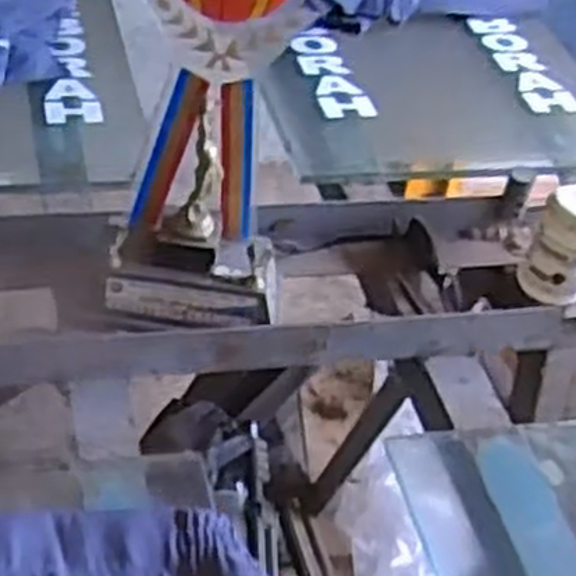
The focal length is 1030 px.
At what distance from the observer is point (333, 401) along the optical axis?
214.7 centimetres

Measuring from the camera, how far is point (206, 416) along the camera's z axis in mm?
1582

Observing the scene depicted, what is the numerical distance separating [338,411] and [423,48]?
1.009 m

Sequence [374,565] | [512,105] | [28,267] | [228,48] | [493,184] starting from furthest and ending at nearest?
[374,565] > [512,105] > [493,184] > [28,267] > [228,48]

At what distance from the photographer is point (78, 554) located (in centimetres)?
68.5

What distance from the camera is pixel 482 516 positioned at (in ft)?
2.650

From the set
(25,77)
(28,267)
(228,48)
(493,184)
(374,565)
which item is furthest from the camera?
(374,565)

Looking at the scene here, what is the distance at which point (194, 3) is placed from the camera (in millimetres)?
744

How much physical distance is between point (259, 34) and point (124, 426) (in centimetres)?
31.5

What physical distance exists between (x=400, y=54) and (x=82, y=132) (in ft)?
1.379

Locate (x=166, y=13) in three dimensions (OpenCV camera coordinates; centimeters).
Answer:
(-9.0, -20.2, 75.4)

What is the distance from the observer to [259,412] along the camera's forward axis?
1662 mm

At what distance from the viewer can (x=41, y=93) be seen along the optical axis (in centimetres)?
110.2

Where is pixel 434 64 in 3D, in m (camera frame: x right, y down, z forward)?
(0.174, -0.269, 1.275)

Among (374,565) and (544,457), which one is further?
(374,565)

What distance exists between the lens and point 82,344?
0.820m

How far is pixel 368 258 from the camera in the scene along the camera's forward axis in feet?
3.301

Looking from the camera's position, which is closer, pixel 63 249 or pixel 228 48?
pixel 228 48

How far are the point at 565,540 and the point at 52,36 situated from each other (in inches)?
30.60

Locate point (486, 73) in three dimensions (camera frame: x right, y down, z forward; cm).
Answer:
(23.7, -26.0, 128.8)

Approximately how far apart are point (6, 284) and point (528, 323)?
0.459m

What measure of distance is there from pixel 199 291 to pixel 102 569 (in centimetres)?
26.3

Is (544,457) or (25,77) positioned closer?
(544,457)
